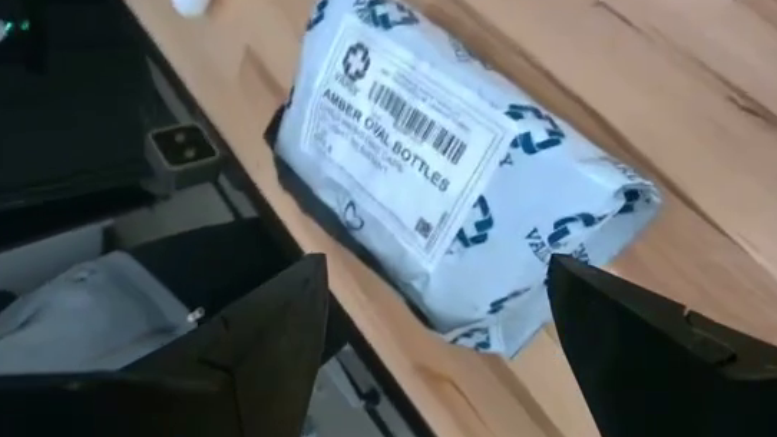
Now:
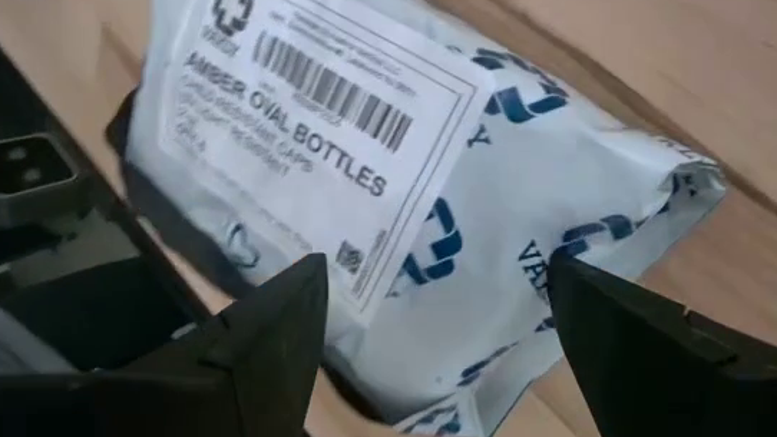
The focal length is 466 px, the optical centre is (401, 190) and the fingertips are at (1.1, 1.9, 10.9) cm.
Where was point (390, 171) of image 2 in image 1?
[452, 176]
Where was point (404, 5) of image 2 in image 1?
[466, 73]
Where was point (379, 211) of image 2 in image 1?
[443, 200]
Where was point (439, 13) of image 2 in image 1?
[488, 77]
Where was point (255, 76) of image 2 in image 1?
[369, 108]
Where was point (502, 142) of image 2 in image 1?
[520, 165]
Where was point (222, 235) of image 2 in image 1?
[340, 208]
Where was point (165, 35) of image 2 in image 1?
[310, 76]
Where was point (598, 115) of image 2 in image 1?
[580, 151]
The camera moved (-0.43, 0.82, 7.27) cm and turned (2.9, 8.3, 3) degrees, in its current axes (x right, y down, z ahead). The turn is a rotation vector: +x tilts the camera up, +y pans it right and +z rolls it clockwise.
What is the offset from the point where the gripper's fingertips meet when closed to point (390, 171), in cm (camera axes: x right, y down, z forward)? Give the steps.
Match in image 1: (452, 176)
Lens distortion: small
Corrected for the turn = (452, 176) rotated by (-2.9, -8.3, -3) degrees = (384, 199)
Shift in y = 199 - 171 = 28 px
Pixels from centre = 199 - 190 = 9 px
Depth = (focal length * move down - pixels from centre * move ahead) / shift = (466 * 0.82 - 9 * 7.27) / 28 = (382.12 - 65.43) / 28 = 316.69 / 28 = 11.3 cm
Right of the camera = (x - centre x) * depth / focal length = (390 - 401) * 11.3 / 466 = -0.3 cm
Down from the camera = (y - centre y) * depth / focal length = (171 - 190) * 11.3 / 466 = -0.5 cm
Offset = (right, down, depth) - fingertips = (-0.3, -0.5, 11.3) - (1.1, 1.9, 10.9) = (-1.4, -2.4, 0.4) cm
Between the fingers? no
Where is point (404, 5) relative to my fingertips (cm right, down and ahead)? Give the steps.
Match in image 1: (466, 73)
Lens distortion: small
Corrected for the turn = (466, 73) rotated by (-2.9, -8.3, -3) degrees = (392, 97)
Shift in y = 97 - 5 = 92 px
Pixels from centre = 97 - 190 = -93 px
Depth = (focal length * move down - pixels from centre * move ahead) / shift = (466 * 0.82 - (-93) * 7.27) / 92 = (382.12 - (-676.11)) / 92 = 1058.23 / 92 = 11.5 cm
Right of the camera = (x - centre x) * depth / focal length = (404 - 401) * 11.5 / 466 = 0.1 cm
Down from the camera = (y - centre y) * depth / focal length = (5 - 190) * 11.5 / 466 = -4.6 cm
Offset = (right, down, depth) - fingertips = (0.1, -4.6, 11.5) - (1.1, 1.9, 10.9) = (-1.0, -6.5, 0.6) cm
Between the fingers? no
